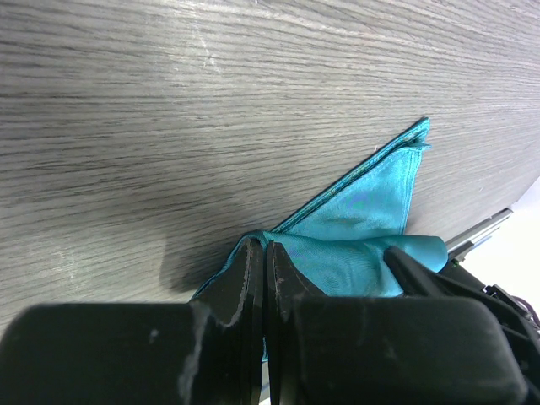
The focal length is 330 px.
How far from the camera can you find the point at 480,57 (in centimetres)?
17.7

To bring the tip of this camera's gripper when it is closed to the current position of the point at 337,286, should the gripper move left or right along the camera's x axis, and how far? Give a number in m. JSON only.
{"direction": "right", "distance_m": 0.038}

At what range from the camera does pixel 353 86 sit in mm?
129

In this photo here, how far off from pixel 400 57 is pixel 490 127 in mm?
176

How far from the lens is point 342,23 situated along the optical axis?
0.106 m

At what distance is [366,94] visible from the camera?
0.448ft

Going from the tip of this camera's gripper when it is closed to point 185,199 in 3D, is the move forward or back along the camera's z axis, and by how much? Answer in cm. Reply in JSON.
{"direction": "back", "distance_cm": 3.6}

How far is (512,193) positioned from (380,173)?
1.663 ft

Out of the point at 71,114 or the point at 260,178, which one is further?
the point at 260,178

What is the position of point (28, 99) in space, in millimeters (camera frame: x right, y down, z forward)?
(-51, -22, 68)

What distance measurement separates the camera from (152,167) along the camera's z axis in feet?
0.318

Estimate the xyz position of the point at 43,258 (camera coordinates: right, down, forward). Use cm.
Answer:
(-6.5, 1.6, 9.4)

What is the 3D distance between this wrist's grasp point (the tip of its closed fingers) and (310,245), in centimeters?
3.3

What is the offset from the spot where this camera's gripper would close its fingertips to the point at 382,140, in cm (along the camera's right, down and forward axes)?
(6.1, -5.1, 2.0)

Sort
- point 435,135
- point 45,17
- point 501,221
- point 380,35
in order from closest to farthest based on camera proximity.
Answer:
point 45,17 → point 380,35 → point 435,135 → point 501,221

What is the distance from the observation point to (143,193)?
101 millimetres

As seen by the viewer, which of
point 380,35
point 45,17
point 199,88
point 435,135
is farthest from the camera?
point 435,135

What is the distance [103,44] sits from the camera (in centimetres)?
7.0

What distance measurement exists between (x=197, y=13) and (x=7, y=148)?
5.2 centimetres

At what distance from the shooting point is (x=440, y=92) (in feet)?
0.573

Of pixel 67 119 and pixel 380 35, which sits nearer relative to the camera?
pixel 67 119

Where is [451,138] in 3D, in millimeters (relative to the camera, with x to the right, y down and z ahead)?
(124, -45, 226)

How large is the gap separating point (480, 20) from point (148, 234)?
0.175m

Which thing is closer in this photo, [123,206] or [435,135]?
[123,206]

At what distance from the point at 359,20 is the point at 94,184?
9.7cm

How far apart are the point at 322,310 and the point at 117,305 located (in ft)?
0.069

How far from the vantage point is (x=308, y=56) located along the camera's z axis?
106mm
